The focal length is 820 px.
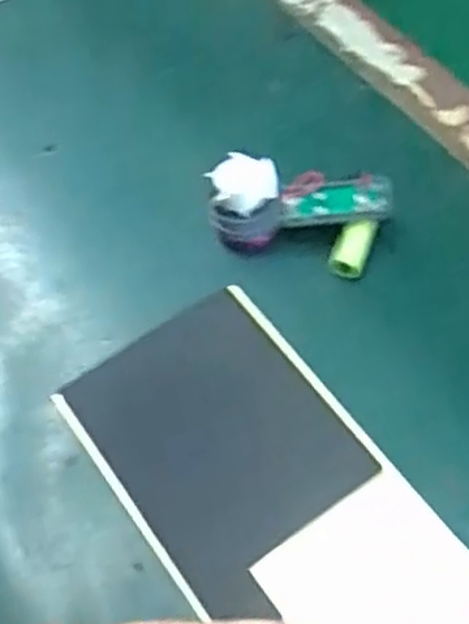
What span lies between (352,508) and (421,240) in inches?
5.78

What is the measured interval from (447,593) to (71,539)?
165 millimetres

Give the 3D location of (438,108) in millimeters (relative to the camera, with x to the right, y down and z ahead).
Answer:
(119, -119, 483)

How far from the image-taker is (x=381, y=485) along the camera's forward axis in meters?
0.359

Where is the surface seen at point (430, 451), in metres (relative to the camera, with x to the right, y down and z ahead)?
(0.089, 0.064, 0.370)

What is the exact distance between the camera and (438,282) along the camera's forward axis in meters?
0.414

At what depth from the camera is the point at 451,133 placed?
0.469 metres

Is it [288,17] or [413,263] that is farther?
[288,17]

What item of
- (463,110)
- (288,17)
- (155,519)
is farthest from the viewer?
(288,17)

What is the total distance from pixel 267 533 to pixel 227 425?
5.3cm

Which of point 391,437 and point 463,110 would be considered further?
point 463,110

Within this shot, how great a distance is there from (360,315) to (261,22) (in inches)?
8.71

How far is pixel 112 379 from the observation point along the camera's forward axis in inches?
15.65

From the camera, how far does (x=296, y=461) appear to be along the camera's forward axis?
0.370 meters

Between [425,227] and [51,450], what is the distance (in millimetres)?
220

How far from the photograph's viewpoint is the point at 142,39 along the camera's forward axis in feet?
1.824

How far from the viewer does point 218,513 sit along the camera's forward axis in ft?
1.197

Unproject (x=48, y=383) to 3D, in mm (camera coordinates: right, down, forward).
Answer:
(-91, 35, 401)

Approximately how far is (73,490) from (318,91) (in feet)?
0.898

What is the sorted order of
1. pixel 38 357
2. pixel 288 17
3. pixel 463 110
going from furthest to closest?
1. pixel 288 17
2. pixel 463 110
3. pixel 38 357

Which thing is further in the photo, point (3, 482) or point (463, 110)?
point (463, 110)

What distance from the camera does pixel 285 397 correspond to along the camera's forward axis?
1.245 ft

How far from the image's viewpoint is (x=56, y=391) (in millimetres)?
400
